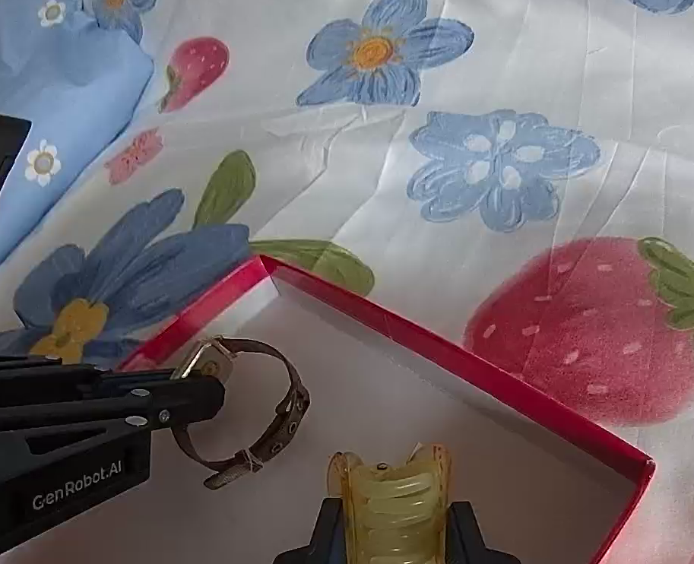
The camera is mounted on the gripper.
Q1. How far from the camera would you say the spot at (304, 315) is? A rough figure will do.
A1. 23 centimetres.

Q2. What's the camera depth reading for the spot at (405, 346)? A rough figure will do.
A2. 18 centimetres.

Q3. Is the spot at (314, 43) out past 80 centimetres from the camera?
A3. No.

